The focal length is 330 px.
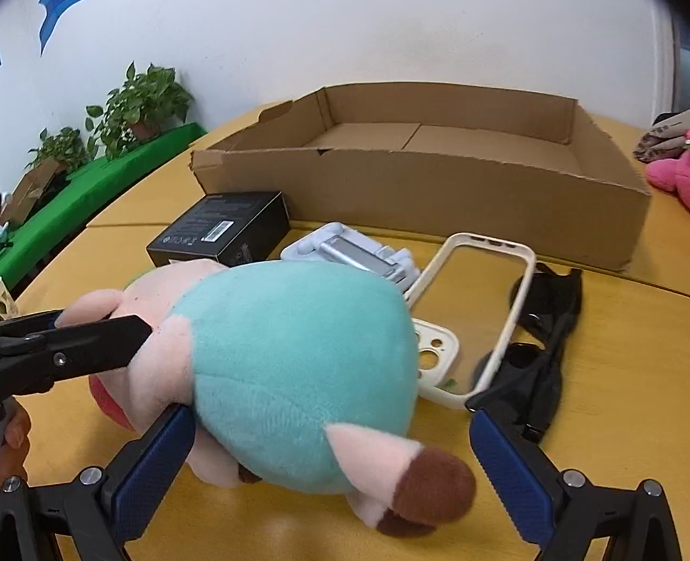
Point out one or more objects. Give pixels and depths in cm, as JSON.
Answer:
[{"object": "cream phone case", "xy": [483, 301], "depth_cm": 21.6}]

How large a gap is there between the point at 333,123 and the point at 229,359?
58.3 cm

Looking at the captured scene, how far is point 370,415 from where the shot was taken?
0.091 meters

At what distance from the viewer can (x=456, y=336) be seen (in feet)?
0.647

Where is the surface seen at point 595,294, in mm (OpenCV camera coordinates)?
(195, 6, 202)

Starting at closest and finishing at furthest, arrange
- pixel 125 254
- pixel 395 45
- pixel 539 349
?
pixel 539 349 → pixel 125 254 → pixel 395 45

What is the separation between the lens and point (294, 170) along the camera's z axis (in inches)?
11.01

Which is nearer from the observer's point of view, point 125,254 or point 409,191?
point 409,191

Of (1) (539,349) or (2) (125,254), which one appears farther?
(2) (125,254)

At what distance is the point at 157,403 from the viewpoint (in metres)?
0.096

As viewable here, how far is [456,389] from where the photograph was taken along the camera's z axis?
0.557 feet

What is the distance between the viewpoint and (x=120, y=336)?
0.099 metres

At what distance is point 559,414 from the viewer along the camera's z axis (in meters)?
0.144

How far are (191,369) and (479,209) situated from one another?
0.750 feet

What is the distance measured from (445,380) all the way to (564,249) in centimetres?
15.7

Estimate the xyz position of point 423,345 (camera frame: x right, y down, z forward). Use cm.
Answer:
(4.8, 3.9, 19.6)

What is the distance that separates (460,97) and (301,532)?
0.564 m

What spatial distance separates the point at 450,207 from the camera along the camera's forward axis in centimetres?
25.0
